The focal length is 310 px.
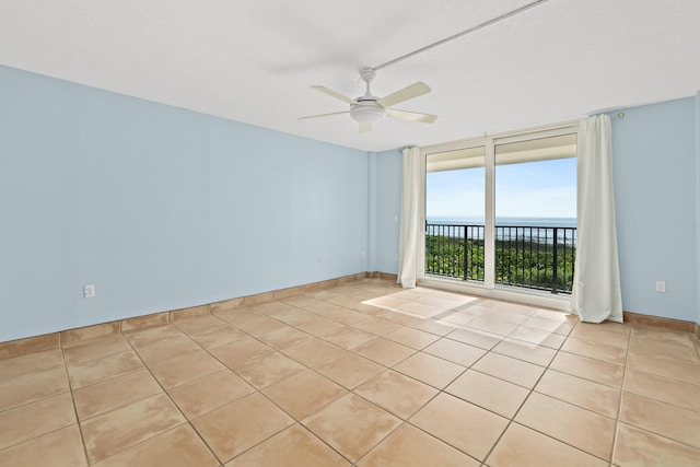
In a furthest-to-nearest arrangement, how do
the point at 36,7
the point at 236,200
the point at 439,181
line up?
the point at 439,181
the point at 236,200
the point at 36,7

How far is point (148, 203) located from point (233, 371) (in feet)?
6.79

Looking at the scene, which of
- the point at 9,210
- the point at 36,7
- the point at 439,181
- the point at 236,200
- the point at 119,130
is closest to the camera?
the point at 36,7

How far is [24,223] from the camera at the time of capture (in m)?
2.63

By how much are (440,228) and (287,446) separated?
16.2ft

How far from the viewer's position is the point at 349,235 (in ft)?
18.2

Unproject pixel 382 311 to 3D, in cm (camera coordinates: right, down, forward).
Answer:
(41, 99, 390)

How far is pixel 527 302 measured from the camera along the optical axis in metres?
4.18

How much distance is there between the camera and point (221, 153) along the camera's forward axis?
382cm

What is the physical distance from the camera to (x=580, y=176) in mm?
3705

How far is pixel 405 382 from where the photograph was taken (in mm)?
2219

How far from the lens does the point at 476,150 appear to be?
193 inches

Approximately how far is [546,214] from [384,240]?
8.61ft

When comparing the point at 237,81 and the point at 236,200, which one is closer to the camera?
the point at 237,81

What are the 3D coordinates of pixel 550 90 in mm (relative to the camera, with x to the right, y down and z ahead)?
(1930, -1378, 2947)

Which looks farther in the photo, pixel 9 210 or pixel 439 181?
pixel 439 181

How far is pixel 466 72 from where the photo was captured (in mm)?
2607

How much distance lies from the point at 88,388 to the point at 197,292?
1592 millimetres

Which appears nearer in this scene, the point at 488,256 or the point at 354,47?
the point at 354,47

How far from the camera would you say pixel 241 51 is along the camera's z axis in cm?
228

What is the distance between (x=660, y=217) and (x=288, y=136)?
4.60m

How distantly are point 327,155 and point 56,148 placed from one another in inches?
131

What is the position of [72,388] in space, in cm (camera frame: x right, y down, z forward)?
(-192, 108, 213)
